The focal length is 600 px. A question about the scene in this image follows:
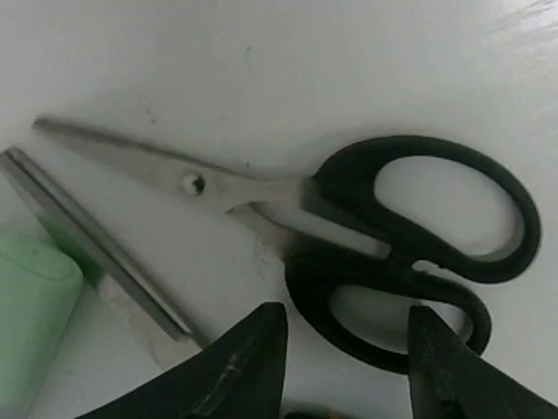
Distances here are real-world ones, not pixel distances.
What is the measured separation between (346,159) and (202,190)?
0.035m

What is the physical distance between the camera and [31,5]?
0.139 meters

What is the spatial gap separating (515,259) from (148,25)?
0.312ft

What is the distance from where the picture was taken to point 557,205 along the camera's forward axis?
12.6 cm

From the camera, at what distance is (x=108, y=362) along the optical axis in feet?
0.558

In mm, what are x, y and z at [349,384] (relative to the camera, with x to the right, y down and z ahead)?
(18, 46, 156)

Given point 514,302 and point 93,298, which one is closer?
point 514,302

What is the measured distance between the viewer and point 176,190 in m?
0.146

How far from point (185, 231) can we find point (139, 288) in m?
0.020

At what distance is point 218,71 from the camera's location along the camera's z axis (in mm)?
135

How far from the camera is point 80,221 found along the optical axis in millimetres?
155

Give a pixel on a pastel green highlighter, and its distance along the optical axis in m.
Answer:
[10,327], 0.151 m

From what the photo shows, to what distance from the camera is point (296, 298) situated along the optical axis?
148mm

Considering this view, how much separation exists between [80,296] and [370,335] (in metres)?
0.076

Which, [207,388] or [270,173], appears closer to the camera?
[207,388]

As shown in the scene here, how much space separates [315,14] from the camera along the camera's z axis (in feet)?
0.411

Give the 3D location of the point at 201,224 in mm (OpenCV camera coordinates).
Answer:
(-18, 4, 149)

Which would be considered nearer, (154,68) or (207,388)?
(207,388)
